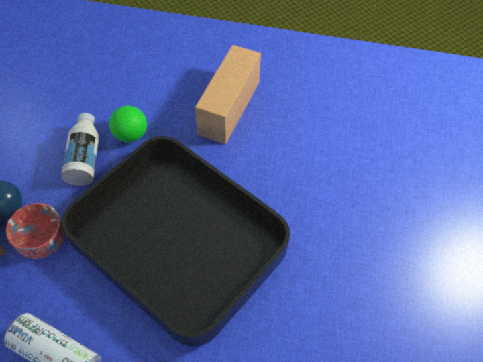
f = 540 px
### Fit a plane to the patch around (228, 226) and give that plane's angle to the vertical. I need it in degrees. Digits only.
90

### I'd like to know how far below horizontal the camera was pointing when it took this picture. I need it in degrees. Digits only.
57

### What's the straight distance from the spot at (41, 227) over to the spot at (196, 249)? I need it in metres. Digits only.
0.263

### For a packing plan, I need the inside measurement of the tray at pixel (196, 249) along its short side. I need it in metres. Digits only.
0.235

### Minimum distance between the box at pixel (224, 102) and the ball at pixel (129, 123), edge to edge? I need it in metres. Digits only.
0.091

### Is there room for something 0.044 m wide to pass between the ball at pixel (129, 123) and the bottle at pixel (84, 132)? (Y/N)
N

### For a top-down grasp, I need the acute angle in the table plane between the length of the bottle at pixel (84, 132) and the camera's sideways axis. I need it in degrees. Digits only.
88

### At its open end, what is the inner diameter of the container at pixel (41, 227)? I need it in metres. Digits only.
0.079

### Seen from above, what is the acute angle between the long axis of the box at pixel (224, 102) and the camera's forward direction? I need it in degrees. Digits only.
21

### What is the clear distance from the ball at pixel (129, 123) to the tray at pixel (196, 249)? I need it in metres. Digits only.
0.028

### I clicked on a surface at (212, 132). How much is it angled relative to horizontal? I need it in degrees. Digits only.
90

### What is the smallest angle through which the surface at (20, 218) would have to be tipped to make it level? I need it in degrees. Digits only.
88

